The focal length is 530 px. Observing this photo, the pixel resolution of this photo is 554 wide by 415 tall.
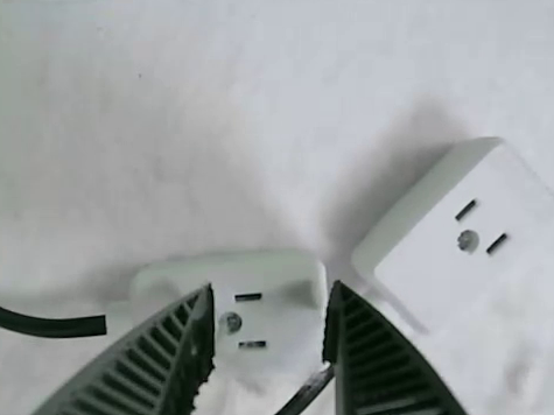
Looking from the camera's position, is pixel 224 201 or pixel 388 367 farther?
pixel 224 201

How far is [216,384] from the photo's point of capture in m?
0.15

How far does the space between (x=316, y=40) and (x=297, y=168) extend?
0.03 metres

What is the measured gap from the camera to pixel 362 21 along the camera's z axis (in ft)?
0.46

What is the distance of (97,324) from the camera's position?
13.5 centimetres

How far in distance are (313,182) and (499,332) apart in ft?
0.23

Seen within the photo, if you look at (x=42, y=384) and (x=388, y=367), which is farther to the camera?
(x=42, y=384)

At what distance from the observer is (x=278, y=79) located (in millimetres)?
139

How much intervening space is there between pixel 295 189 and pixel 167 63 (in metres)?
0.05

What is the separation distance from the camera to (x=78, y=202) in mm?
135

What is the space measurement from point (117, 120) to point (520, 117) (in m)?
0.11

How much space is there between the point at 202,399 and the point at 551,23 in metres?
0.14

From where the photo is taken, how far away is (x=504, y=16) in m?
0.15

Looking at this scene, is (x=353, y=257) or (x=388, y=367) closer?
(x=388, y=367)

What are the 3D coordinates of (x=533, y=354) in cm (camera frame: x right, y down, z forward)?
(7.3, 4.2, 15.8)

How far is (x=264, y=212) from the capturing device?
14.3cm

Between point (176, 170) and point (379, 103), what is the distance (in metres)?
0.06

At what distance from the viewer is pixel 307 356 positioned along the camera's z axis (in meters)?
0.13

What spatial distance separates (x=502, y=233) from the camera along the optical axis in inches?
5.25

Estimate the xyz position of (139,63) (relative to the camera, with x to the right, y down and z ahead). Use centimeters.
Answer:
(-3.5, -3.7, 13.4)

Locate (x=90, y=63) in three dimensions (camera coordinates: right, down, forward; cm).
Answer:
(-4.8, -3.7, 13.2)
